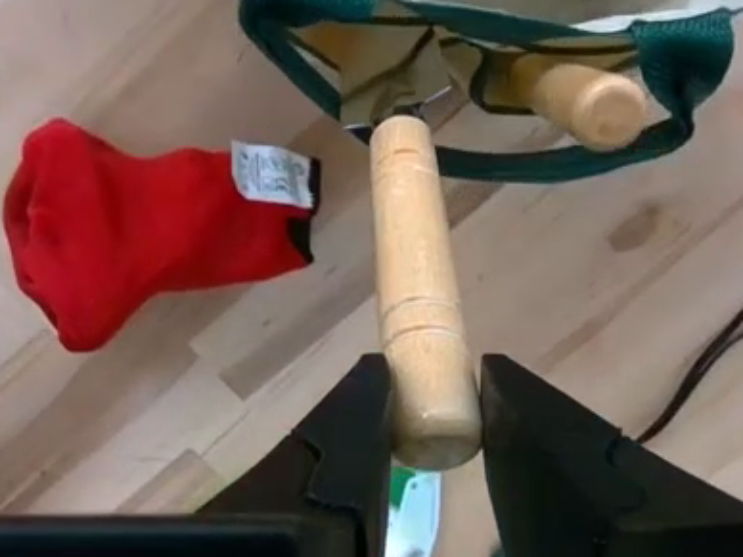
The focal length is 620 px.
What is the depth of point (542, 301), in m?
0.345
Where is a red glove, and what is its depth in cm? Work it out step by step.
Pixel: (129, 228)
Edges: (4, 224), (288, 271)
Apparent span = sqrt((288 - 4)^2 + (271 - 224)^2) = 288 px
Physical span: about 12.7 cm
Depth = focal length * physical span / apparent span = 620 * 12.7 / 288 = 27.3 cm
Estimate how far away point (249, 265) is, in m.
0.284
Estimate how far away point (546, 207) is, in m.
0.334
